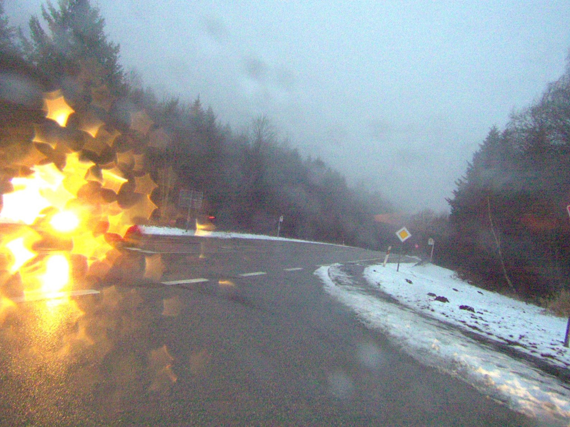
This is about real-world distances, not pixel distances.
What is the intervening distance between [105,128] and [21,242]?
93.0ft

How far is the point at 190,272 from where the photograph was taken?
9241 mm

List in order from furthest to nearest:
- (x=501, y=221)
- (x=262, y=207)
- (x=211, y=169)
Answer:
(x=262, y=207) → (x=211, y=169) → (x=501, y=221)

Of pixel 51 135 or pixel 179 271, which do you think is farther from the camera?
pixel 51 135

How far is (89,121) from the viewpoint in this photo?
107 ft

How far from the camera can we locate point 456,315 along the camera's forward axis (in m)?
7.55

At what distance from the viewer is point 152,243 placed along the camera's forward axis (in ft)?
44.7

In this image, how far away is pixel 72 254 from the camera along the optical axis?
9.18 metres

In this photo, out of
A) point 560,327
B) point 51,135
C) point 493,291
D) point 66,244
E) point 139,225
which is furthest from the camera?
point 51,135

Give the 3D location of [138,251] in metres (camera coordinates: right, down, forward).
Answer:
(-5.11, 1.26, 12.06)

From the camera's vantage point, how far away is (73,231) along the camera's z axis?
10.6 m

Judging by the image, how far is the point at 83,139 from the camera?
1181 inches

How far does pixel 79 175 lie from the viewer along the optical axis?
31358 mm

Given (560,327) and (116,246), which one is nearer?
(560,327)

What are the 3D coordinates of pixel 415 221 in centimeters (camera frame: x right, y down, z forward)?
(655, 41, 1779)

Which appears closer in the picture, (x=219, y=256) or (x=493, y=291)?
(x=219, y=256)

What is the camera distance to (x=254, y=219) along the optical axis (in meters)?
54.4

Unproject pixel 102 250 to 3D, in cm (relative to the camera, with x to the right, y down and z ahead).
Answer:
(-603, 117, 1144)

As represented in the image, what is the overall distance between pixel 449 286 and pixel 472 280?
8.06 metres

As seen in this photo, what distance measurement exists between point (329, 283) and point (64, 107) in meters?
30.4

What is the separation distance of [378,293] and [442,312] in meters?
2.20

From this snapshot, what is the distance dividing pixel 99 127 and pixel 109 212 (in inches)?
835

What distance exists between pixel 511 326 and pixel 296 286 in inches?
194
